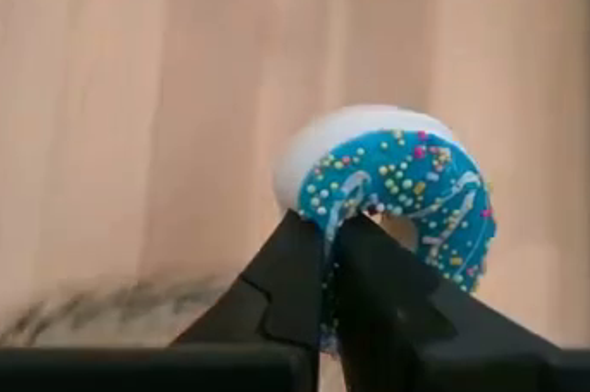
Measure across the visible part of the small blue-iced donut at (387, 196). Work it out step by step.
Physical size ≈ 4.2 cm
Edge pixels: (288, 148), (495, 219)
Apparent size = √((495 - 288)² + (219 - 148)²) = 219 px
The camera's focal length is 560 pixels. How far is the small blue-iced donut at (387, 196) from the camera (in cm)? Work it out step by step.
Depth = focal length × physical size / apparent size = 560 × 4.2 / 219 = 10.7 cm
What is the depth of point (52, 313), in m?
0.248
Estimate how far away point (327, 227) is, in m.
0.095
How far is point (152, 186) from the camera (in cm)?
26.6
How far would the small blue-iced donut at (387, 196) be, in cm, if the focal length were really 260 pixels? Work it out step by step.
Depth = focal length × physical size / apparent size = 260 × 4.2 / 219 = 5.0 cm
